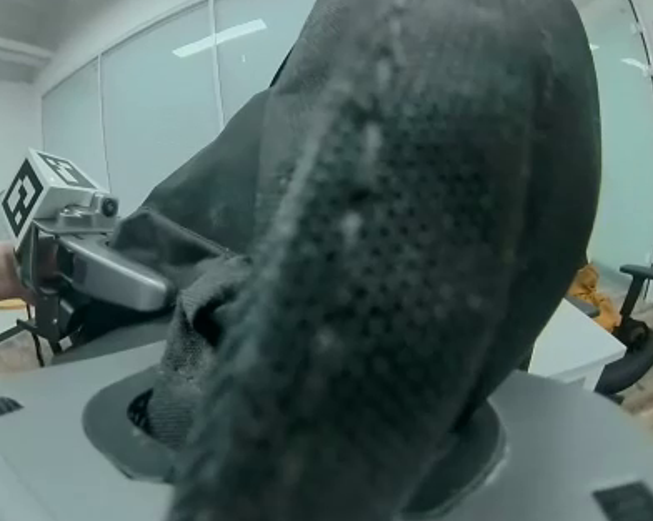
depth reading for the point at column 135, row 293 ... 131 mm
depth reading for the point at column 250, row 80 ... 1093 mm
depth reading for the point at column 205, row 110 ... 1161 mm
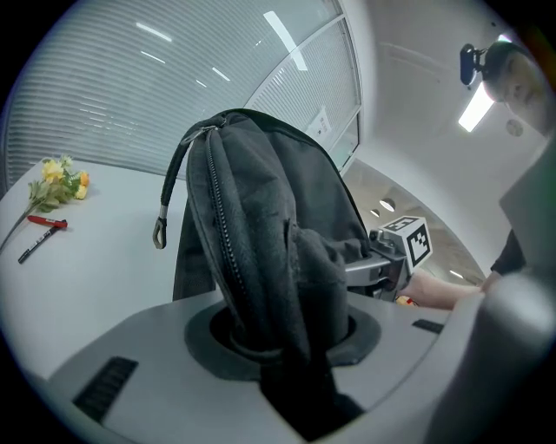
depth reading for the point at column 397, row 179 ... 1714 mm
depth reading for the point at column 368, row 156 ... 1952 mm
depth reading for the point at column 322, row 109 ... 859 mm
